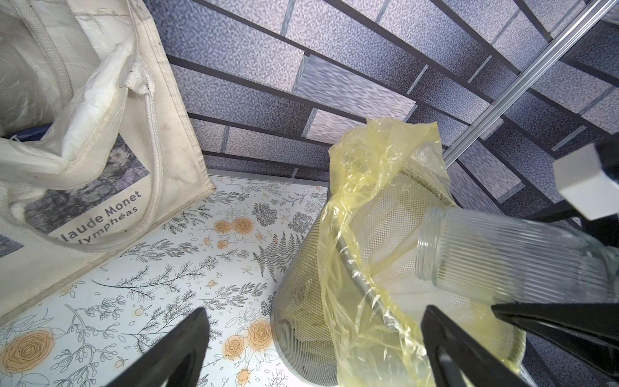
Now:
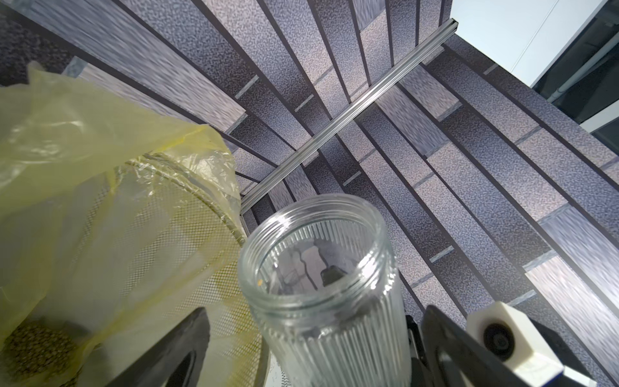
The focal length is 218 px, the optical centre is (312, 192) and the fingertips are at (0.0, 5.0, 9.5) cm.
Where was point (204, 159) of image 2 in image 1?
[422, 149]
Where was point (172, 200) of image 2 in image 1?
[400, 186]
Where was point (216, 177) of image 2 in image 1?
[430, 163]
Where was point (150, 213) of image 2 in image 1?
[386, 196]
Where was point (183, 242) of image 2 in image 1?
[407, 217]
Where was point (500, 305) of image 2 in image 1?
out of view
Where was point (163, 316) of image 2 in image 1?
[388, 276]
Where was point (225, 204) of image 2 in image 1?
[438, 184]
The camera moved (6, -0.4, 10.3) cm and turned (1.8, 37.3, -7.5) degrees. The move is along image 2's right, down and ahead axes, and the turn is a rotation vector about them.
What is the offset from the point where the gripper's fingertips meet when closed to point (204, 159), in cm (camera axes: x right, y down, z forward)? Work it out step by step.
In image 1: (422, 149)
Lens distortion: small
Without the rotation = (422, 149) rotated by (-1.8, -37.3, 7.5) degrees = (275, 164)
Disparity in x = 275 - 204 = 71 px
Pixels from centre = 275 - 312 = -37 px
Depth = (focal length * move right - pixels from centre * move ahead) / disparity = (218 * 6 - (-37) * 10.3) / 71 = (1308 - (-381.1)) / 71 = 1689.1 / 71 = 23.8 cm
Right of the camera ≈ -11.9 cm
Down from the camera ≈ -3.4 cm
Offset = (right, down, depth) - fingertips = (-11.9, -3.4, 23.8) - (0.0, 5.0, 9.5) = (-11.9, -8.4, 14.3) cm
Would closing now pinch that exact spot? no
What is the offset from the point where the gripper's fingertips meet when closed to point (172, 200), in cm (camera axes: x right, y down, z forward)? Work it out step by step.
In image 1: (400, 186)
Lens distortion: small
Without the rotation = (400, 186) rotated by (-1.8, -37.3, 7.5) degrees = (252, 195)
Disparity in x = 252 - 172 = 80 px
Pixels from centre = 252 - 312 = -60 px
Depth = (focal length * move right - pixels from centre * move ahead) / disparity = (218 * 6 - (-60) * 10.3) / 80 = (1308 - (-618)) / 80 = 1926 / 80 = 24.1 cm
Right of the camera = (x - centre x) * depth / focal length = (172 - 312) * 24.1 / 218 = -15.5 cm
Down from the camera = (y - centre y) * depth / focal length = (200 - 192) * 24.1 / 218 = 0.9 cm
Offset = (right, down, depth) - fingertips = (-15.5, 0.9, 24.1) - (0.0, 5.0, 9.5) = (-15.5, -4.1, 14.6) cm
Would closing now pinch that exact spot? no
